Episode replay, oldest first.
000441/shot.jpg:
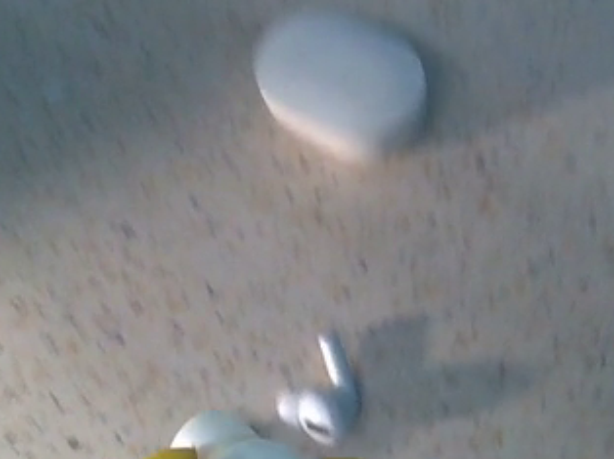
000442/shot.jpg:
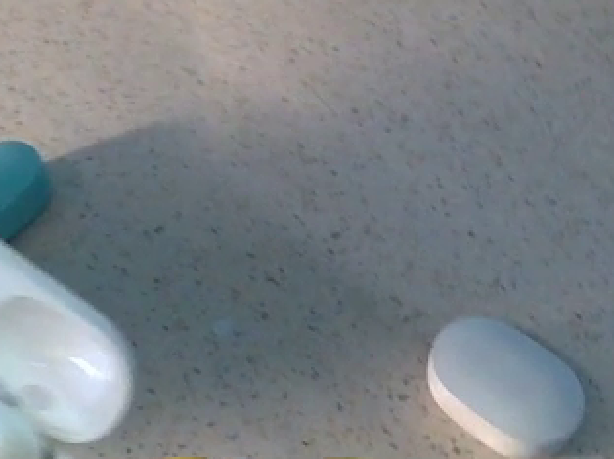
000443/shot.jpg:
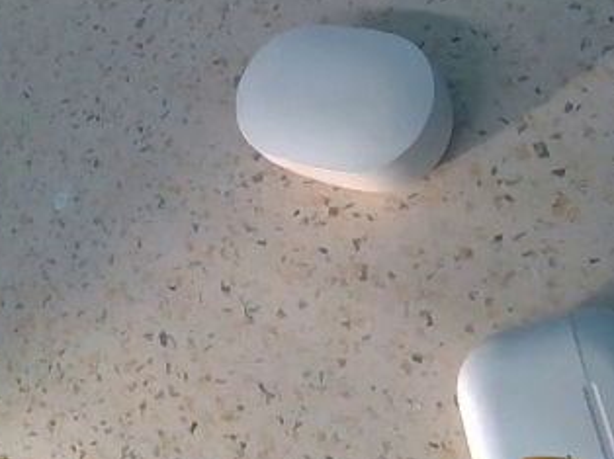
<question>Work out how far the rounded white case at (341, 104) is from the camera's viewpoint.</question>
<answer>Roughly 19.8 cm.</answer>
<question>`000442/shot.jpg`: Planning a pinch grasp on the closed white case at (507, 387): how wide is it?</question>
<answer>Roughly 5.9 cm.</answer>
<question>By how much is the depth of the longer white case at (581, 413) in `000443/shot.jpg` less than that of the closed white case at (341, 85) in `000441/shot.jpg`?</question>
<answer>9.2 cm.</answer>
